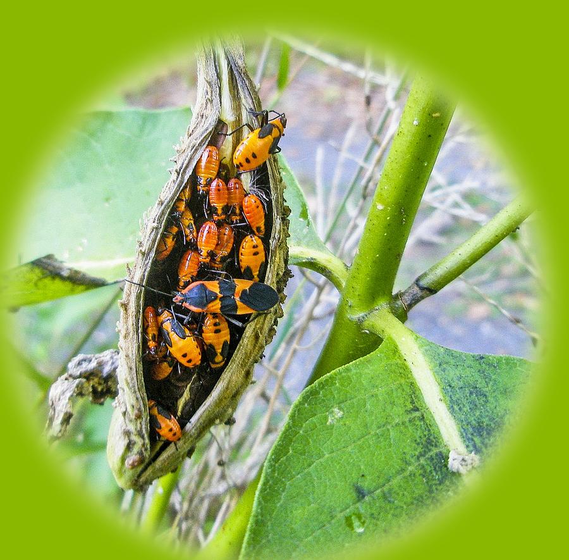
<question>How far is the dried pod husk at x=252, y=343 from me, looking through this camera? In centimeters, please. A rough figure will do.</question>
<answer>Approx. 12 centimeters.</answer>
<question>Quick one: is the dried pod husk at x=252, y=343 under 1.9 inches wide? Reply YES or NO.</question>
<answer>YES.</answer>
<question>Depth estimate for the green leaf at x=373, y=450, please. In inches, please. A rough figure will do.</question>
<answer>Approx. 4 inches.</answer>
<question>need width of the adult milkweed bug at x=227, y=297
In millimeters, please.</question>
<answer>Approx. 5 millimeters.</answer>
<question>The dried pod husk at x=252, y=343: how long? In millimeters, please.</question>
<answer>Approx. 67 millimeters.</answer>
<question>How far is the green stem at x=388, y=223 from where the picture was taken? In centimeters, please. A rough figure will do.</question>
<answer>Approx. 11 centimeters.</answer>
